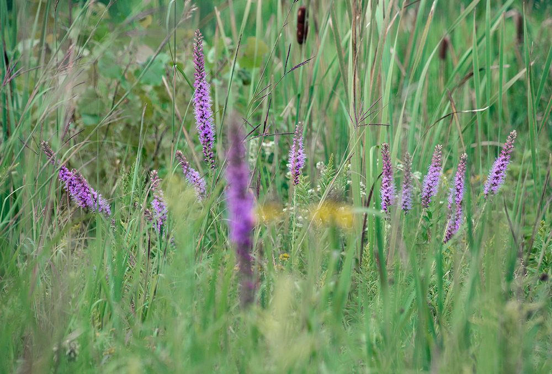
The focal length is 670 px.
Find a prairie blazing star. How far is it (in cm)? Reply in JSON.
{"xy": [240, 209], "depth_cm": 119.3}
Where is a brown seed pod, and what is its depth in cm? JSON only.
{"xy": [302, 24], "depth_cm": 211.7}
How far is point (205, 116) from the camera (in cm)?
155.7
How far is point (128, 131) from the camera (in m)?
2.372
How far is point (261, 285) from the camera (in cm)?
133.4
